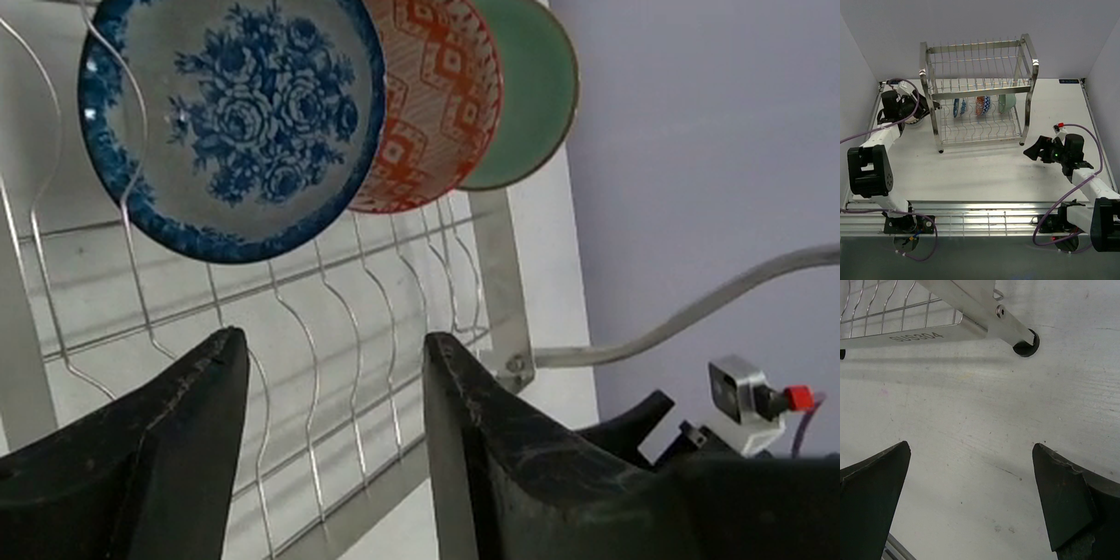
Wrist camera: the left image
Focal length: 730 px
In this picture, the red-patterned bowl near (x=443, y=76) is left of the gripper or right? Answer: Right.
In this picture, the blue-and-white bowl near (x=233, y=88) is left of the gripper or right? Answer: Left.
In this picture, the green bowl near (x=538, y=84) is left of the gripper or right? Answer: Right.
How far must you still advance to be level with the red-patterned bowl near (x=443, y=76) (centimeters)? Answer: Around 23.9 cm forward.
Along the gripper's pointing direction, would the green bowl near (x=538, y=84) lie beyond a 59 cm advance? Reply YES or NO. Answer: NO
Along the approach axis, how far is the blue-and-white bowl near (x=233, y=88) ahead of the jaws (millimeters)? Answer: About 168 mm, forward only.
